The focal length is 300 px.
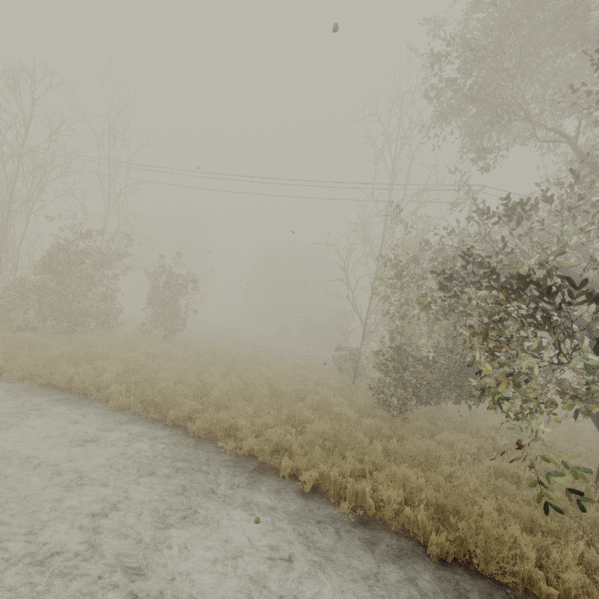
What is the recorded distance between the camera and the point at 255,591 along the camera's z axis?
3693 mm

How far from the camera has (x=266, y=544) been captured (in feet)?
14.5

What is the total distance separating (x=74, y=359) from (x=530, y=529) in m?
12.3

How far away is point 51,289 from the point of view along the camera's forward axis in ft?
42.9

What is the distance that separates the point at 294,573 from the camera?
3998mm

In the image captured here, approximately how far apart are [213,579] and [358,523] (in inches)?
97.2

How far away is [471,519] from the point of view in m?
4.52

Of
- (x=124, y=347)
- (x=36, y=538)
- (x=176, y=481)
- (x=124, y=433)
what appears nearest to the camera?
(x=36, y=538)

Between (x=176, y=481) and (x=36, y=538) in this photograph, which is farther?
(x=176, y=481)

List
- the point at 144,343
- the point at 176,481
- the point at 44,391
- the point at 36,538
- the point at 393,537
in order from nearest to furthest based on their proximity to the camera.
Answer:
the point at 36,538, the point at 393,537, the point at 176,481, the point at 44,391, the point at 144,343

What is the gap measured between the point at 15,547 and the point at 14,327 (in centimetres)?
1326

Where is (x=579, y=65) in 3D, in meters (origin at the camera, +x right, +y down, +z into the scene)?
(9.38, -7.85, 10.02)

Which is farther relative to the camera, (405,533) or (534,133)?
(534,133)

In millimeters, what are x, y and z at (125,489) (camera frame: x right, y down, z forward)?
(-2951, 3221, 5090)

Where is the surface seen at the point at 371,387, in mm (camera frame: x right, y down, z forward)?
(2772, 3424, 11594)

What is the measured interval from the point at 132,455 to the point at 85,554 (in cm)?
231

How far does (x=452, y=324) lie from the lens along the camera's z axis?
652cm

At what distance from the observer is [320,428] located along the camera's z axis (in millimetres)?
7625

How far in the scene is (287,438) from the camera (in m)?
7.20

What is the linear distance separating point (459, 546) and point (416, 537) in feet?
2.06

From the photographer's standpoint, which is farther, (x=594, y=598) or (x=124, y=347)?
(x=124, y=347)

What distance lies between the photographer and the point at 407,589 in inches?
158
